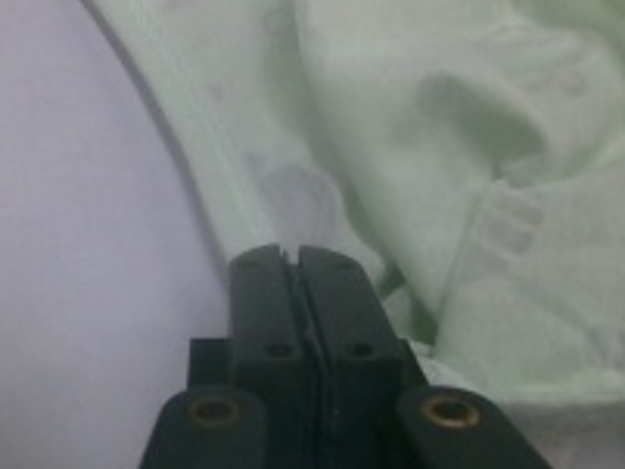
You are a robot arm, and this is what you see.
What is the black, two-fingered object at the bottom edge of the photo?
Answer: It is the robot's gripper.
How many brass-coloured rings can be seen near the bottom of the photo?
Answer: There are two brass-coloured rings.
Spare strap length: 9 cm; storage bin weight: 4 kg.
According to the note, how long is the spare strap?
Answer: The spare strap is 9 cm long.
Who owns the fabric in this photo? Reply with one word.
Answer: Unknown
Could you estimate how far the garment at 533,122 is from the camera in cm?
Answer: About 12.0 centimetres.
